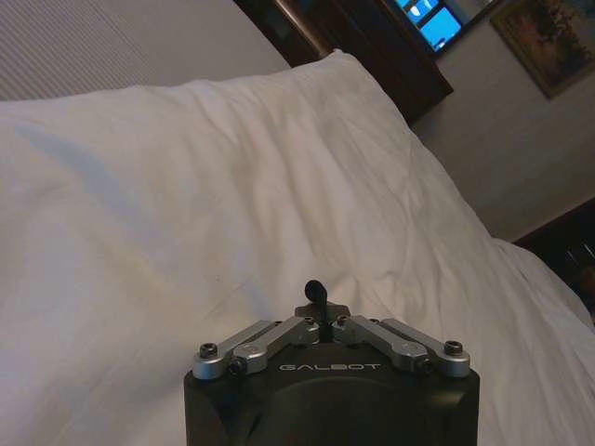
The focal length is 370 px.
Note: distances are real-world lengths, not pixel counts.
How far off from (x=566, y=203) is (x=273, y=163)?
3750 mm

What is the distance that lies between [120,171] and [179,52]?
0.65 meters

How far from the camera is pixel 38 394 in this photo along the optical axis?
4.94 inches

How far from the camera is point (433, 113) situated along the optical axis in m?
3.17

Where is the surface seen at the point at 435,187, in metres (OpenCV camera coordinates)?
(0.357, -0.112, 0.969)

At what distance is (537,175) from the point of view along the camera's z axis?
318.9cm

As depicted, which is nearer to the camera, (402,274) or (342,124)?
(402,274)

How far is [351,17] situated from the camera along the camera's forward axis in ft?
8.46

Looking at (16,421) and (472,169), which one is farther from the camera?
(472,169)

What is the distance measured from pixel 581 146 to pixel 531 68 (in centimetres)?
78.7

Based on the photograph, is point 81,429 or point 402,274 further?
point 402,274

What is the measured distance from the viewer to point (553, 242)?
3.20 metres

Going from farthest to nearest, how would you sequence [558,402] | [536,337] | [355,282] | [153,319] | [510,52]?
[510,52] > [536,337] > [558,402] > [355,282] > [153,319]

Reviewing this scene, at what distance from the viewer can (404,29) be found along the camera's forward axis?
2.53 m

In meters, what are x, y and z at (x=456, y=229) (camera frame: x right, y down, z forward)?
(0.358, 0.001, 0.838)

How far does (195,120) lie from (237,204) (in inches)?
3.26

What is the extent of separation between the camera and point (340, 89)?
860 mm

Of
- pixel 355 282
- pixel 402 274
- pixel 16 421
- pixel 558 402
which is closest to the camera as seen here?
pixel 16 421

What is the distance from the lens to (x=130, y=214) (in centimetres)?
19.4

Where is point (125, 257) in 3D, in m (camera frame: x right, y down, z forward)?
(-0.085, 0.014, 0.177)

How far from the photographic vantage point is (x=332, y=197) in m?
0.40

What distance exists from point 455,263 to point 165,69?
0.63m

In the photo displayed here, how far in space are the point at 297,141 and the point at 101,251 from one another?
0.29m
